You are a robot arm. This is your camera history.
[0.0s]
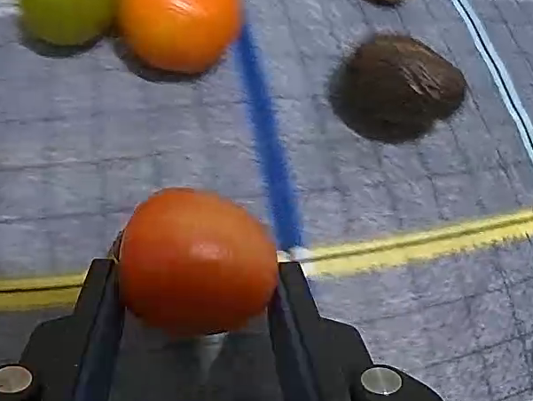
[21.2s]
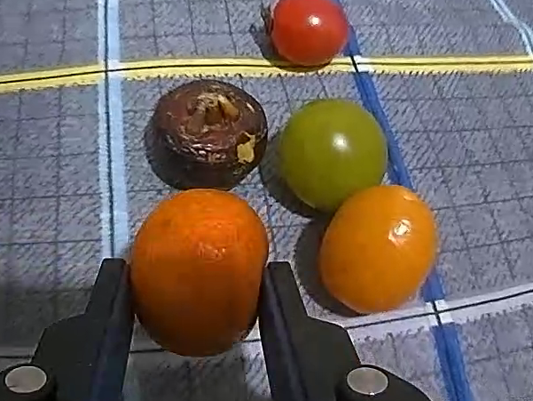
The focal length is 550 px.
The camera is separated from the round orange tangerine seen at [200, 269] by 10.7 cm.
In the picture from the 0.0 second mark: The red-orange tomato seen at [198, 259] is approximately 3.1 cm in width.
